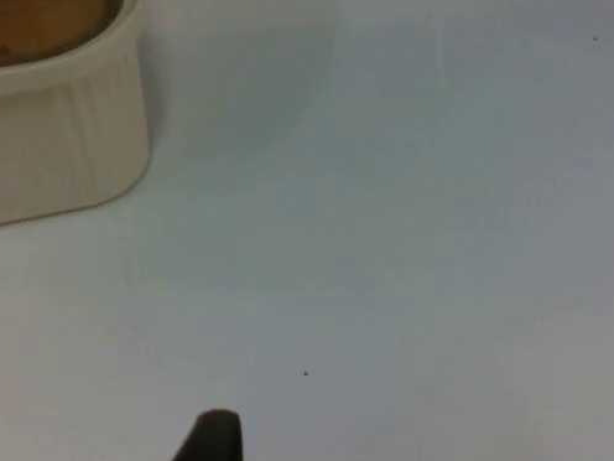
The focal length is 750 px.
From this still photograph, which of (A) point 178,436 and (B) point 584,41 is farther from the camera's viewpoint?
(B) point 584,41

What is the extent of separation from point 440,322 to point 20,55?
0.958 feet

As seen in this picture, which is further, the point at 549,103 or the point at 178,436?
the point at 549,103

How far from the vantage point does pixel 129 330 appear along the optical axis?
0.460m

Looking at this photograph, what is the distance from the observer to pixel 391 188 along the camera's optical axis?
0.547m

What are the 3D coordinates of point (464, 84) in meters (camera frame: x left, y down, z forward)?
(-0.129, -0.119, 0.632)

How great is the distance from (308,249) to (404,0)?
325 mm

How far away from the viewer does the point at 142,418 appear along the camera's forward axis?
418 millimetres

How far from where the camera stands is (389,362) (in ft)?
1.458

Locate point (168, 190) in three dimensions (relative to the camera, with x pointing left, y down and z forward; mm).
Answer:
(101, -29, 547)

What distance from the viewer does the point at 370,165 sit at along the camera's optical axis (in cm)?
56.5

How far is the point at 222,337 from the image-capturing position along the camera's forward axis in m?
0.457

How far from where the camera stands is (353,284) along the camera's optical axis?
1.593 ft

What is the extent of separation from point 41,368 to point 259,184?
202mm

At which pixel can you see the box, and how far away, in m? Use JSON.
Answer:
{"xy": [4, 151], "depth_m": 0.466}

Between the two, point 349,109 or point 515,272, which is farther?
point 349,109

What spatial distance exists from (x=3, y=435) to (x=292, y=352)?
0.555 ft

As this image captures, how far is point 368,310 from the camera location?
47.1 cm
